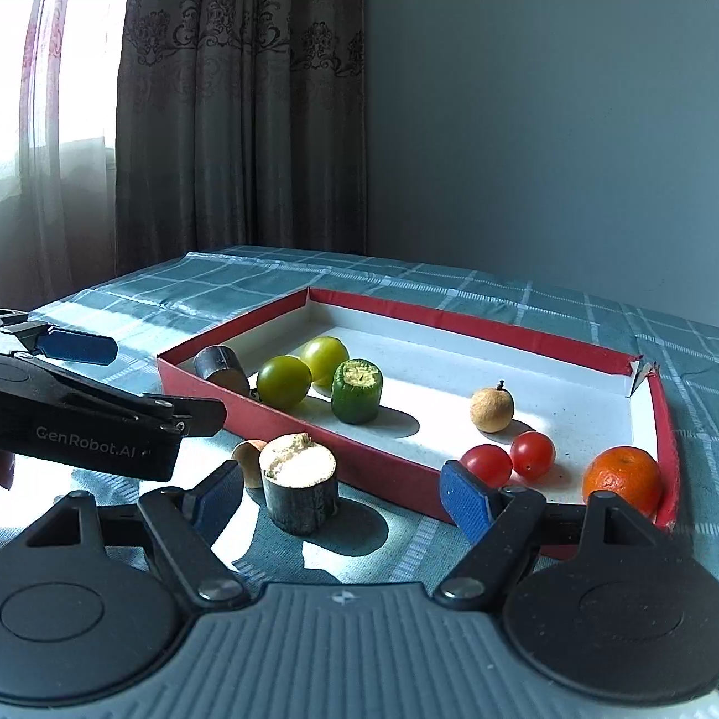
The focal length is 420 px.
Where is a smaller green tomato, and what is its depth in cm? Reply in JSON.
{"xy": [323, 353], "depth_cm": 28.2}
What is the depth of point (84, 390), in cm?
13.3
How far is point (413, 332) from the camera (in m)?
0.356
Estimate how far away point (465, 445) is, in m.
0.237
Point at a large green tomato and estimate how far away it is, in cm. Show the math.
Location: (284, 378)
Endpoints: (259, 371), (307, 392)
Size in the image = sqrt((307 - 259)^2 + (392 - 371)^2) = 52 px
Physical size: about 3.3 cm
Distance from the camera = focal length * physical size / size in the image = 420 * 3.3 / 52 = 26.7 cm
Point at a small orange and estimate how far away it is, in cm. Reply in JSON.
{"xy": [624, 470], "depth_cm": 16.1}
